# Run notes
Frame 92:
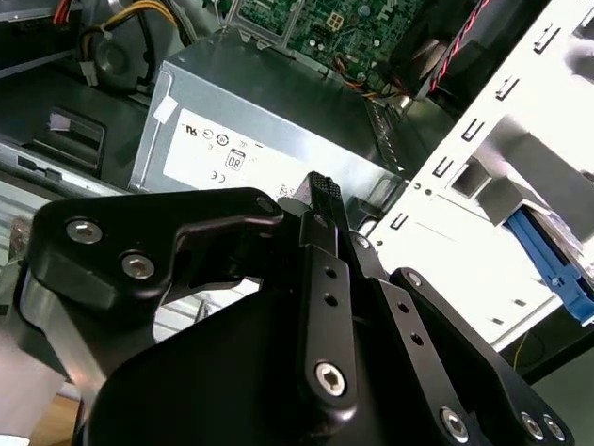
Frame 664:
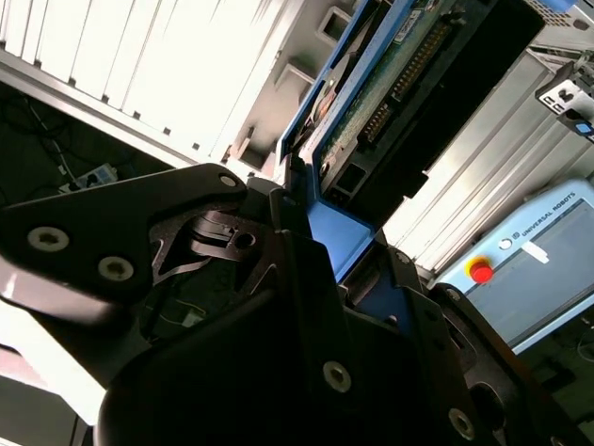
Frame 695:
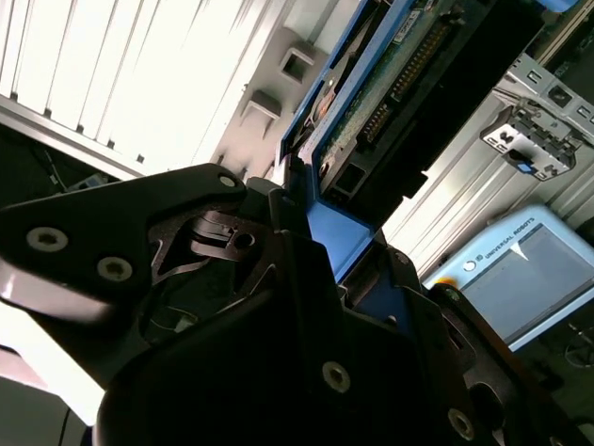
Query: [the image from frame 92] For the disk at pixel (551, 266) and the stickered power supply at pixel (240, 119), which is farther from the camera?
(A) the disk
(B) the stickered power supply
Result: A
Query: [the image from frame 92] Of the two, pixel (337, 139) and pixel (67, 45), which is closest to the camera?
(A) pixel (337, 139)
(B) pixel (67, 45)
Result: A
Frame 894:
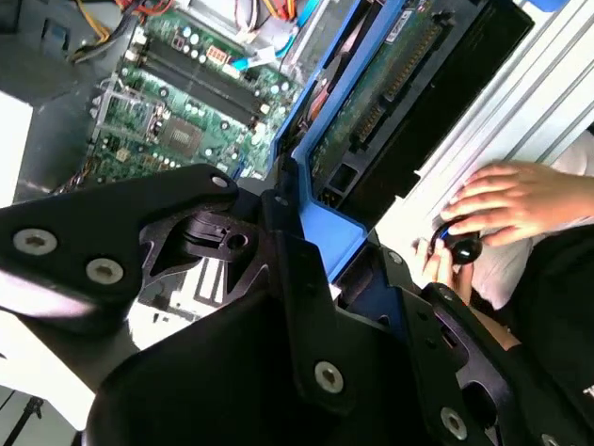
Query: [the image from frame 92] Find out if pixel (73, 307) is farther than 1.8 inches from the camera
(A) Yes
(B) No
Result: A
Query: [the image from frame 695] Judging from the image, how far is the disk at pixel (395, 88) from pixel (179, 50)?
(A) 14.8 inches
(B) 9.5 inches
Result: A
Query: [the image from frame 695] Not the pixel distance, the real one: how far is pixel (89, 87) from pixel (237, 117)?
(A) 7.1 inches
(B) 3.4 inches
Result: A
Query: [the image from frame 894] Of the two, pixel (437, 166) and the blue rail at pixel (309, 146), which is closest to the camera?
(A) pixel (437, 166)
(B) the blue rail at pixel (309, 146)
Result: B
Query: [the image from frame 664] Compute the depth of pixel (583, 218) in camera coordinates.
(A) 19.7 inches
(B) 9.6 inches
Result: A
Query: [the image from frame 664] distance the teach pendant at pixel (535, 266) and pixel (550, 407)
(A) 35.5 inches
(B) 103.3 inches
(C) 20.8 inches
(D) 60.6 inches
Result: C
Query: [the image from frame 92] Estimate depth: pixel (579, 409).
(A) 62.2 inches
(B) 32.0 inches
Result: A
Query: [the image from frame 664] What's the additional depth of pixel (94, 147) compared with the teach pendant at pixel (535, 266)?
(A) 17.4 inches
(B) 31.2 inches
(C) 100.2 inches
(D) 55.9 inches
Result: B
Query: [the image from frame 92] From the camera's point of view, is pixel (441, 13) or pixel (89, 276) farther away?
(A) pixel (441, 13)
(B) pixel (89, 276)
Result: A
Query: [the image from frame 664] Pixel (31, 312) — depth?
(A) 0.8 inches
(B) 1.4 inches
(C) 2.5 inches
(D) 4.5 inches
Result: C
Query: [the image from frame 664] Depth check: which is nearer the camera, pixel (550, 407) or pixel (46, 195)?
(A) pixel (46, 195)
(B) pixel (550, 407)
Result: B
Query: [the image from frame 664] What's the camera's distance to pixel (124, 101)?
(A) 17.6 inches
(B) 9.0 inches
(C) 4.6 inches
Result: A
